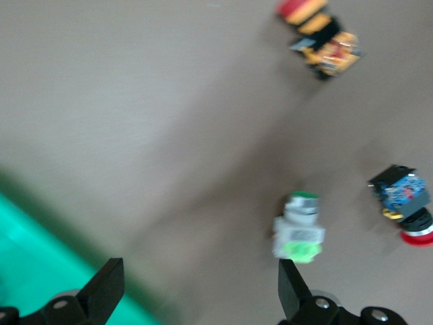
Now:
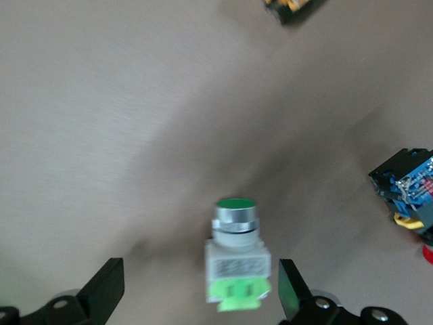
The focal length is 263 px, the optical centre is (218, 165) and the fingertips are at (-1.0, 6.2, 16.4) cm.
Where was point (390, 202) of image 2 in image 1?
[381, 201]
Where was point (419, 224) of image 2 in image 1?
[399, 216]
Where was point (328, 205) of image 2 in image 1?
[338, 201]
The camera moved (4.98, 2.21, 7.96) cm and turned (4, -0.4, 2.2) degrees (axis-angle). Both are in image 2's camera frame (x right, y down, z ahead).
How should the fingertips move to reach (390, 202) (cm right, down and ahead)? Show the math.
Match in image 1: (381, 201)
Lens distortion: small, but the shift is too small to rely on once the turn is undone
Depth: about 17.8 cm
Right of the camera: about 11.8 cm
Down from the camera: about 2.6 cm
Offset = (right, down, depth) - fingertips = (11.8, 2.6, 17.8) - (-1.0, 6.2, 16.4) = (12.8, -3.6, 1.4) cm
Would the fingertips close on that exact spot? no
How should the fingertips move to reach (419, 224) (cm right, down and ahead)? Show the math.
Match in image 1: (399, 216)
Lens distortion: small, but the shift is too small to rely on once the turn is undone
Depth: about 16.3 cm
Right of the camera = (x - centre x) * depth / focal length = (419 - 218) * 16.3 / 263 = 12.5 cm
Down from the camera = (y - centre y) * depth / focal length = (224 - 165) * 16.3 / 263 = 3.7 cm
Offset = (right, down, depth) - fingertips = (12.5, 3.7, 16.3) - (-1.0, 6.2, 16.4) = (13.5, -2.5, -0.1) cm
Would the fingertips close on that exact spot? no
